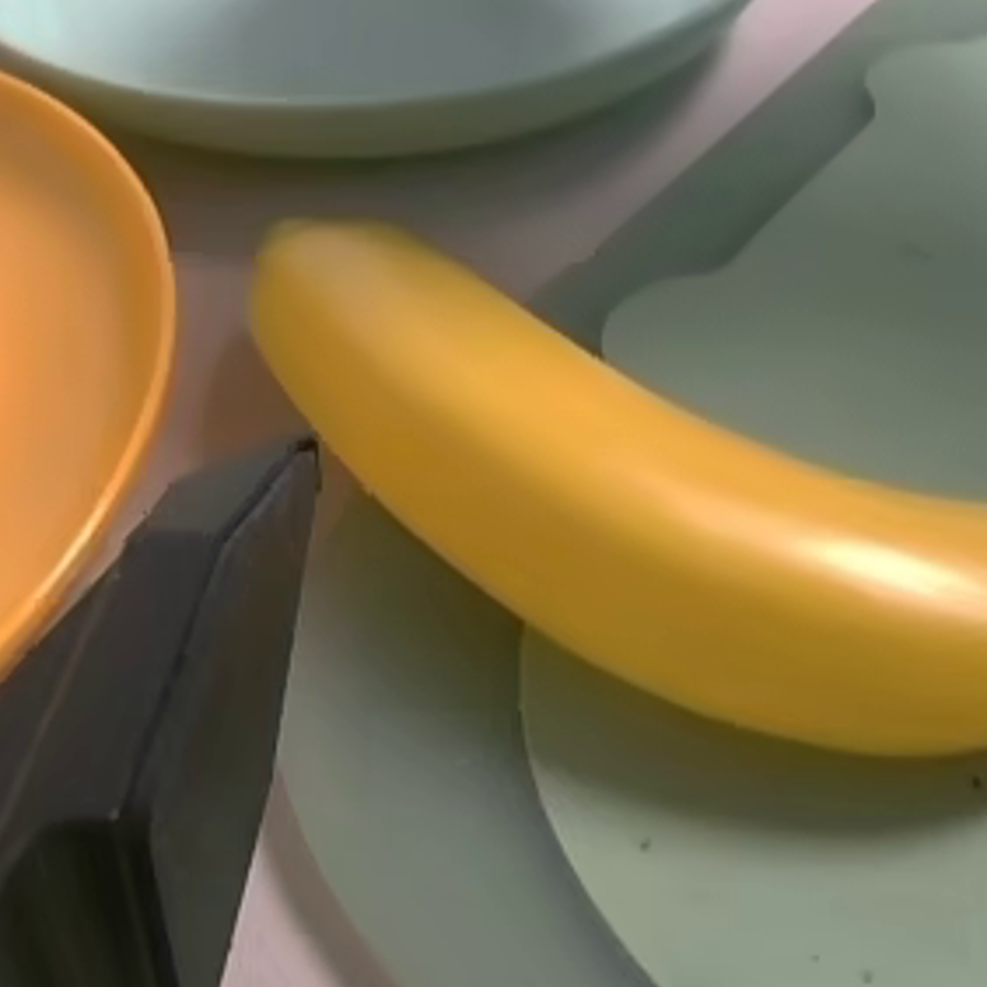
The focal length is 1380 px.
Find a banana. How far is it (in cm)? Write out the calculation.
Location: (785, 596)
Edge pixels: (605, 666), (709, 424)
Apparent span = √((709 − 605)² + (666 − 424)²) = 263 px
True span ≈ 3.5 cm
Depth = focal length × true span ÷ apparent span = 1380 × 3.5 ÷ 263 = 18.4 cm
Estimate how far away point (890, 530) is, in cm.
17.5
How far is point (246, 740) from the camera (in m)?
0.097
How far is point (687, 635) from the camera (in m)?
0.170
